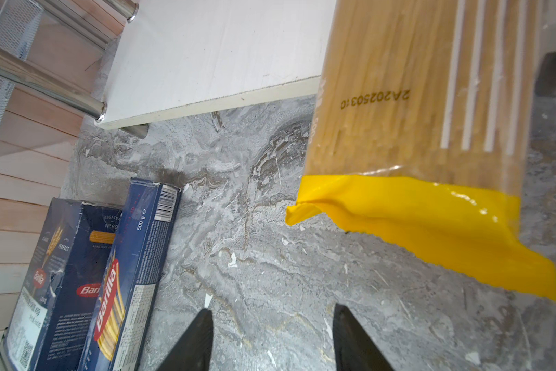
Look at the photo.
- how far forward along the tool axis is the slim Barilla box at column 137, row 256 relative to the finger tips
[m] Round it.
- Approximately 0.14 m.
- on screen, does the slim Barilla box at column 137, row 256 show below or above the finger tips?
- In the camera image, the slim Barilla box at column 137, row 256 is above the finger tips.
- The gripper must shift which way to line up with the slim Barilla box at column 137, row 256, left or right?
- Left.
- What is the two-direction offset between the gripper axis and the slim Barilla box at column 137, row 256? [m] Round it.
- The gripper should go 0.15 m left and 0.09 m down.
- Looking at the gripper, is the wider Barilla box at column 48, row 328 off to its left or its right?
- That's left.
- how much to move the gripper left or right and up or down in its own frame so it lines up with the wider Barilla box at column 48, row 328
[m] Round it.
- It's 0.25 m left and 0.15 m down.
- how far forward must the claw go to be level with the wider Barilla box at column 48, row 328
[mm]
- 100 mm forward.
